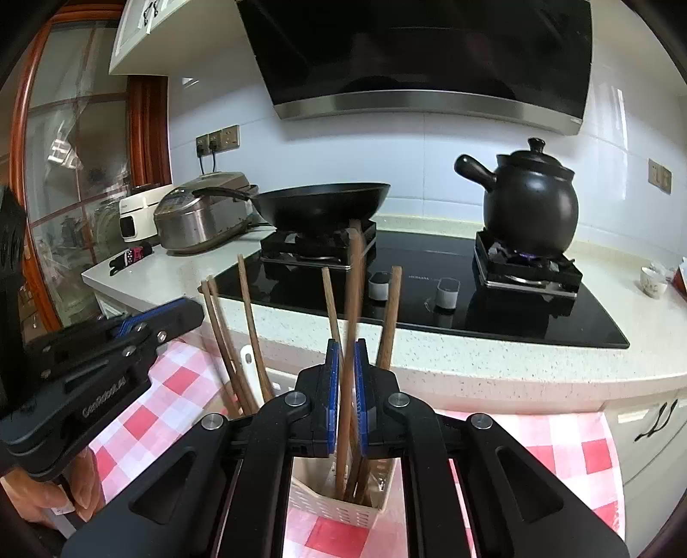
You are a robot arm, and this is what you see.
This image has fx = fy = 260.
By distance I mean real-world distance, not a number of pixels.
measured distance the point at [286, 71] to the point at [471, 352] = 30.8 inches
the point at [360, 131] distance to camera = 28.4 inches
lens-to-point at [307, 277] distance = 19.5 inches
depth to the point at [451, 331] = 13.0 inches
farther object (the point at [323, 171] | the point at [411, 137]) = The point at [323, 171]
the point at [471, 352] distance from lens = 11.6 inches
line length the point at [411, 137] to the point at [307, 277] = 21.0 inches
